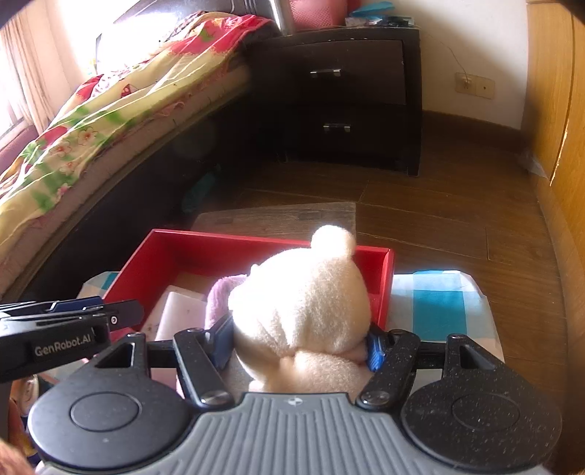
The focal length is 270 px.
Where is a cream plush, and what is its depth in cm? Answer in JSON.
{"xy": [301, 307], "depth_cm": 10.1}
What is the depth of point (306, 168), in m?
0.963
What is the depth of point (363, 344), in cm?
10.4
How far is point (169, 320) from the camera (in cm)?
23.9
